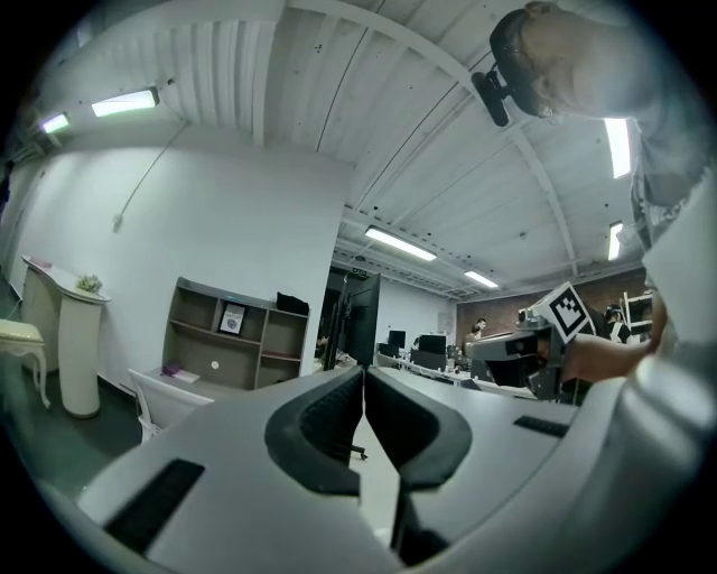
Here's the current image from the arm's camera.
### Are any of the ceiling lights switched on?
Yes, they are on.

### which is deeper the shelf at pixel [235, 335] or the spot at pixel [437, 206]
The spot at pixel [437, 206] is the farther one.

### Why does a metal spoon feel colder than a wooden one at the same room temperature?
Metal conducts heat away from your hand faster than wood does.

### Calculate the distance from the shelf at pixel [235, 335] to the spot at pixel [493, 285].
My estimate is 4.63 m.

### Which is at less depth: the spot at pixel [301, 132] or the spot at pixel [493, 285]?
the spot at pixel [301, 132]

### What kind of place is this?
An indoor office or workshop

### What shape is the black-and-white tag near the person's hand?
The black-and-white tag is square.

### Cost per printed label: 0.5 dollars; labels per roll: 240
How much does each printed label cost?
Each printed label costs 0.5 dollars.

